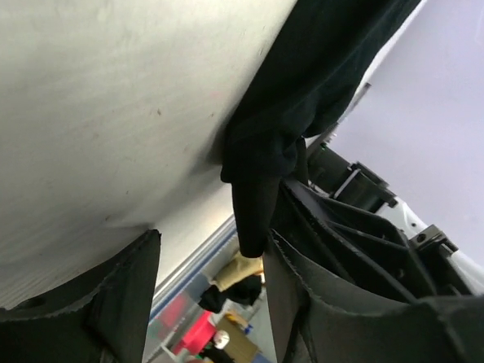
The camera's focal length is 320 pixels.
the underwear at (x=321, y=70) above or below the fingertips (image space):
Above
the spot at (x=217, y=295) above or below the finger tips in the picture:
Below
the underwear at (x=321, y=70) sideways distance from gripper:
Right by 5 cm
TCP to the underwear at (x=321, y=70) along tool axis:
3 cm
